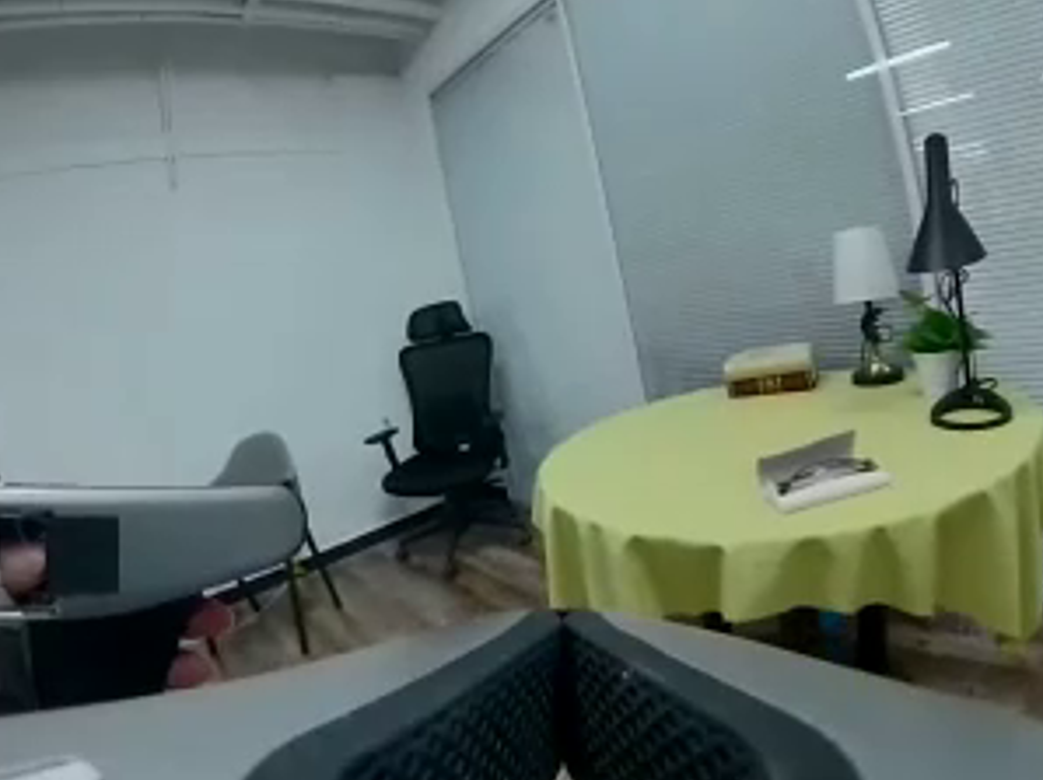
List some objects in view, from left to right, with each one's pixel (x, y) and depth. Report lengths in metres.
1. gray chair: [260, 459], 2.002 m
2. black office chair: [460, 452], 2.557 m
3. brown book: [768, 369], 1.301 m
4. white table lamp: [866, 274], 1.139 m
5. green potted plant: [936, 341], 0.917 m
6. black desk lamp: [946, 246], 0.778 m

